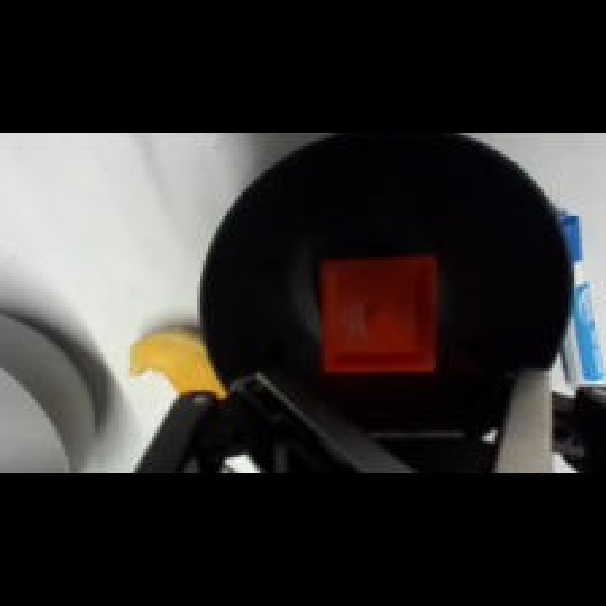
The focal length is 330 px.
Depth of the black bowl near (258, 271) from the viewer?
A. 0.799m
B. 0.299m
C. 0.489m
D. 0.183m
D. 0.183m
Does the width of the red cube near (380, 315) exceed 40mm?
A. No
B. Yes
B. Yes
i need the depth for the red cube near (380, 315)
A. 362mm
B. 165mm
B. 165mm
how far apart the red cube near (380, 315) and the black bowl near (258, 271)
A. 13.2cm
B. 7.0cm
B. 7.0cm
